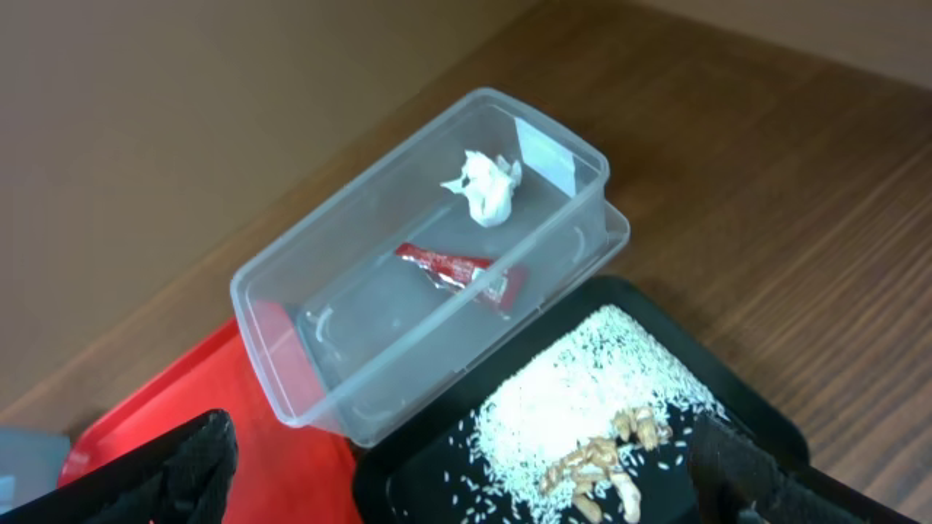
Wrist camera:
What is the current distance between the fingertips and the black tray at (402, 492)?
32 centimeters
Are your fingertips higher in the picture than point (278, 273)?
no
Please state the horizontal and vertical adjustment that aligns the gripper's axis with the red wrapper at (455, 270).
left: 1 centimeter, down: 13 centimeters
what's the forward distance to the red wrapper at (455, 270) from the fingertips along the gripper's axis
34 centimeters
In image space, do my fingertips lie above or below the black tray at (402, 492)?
above
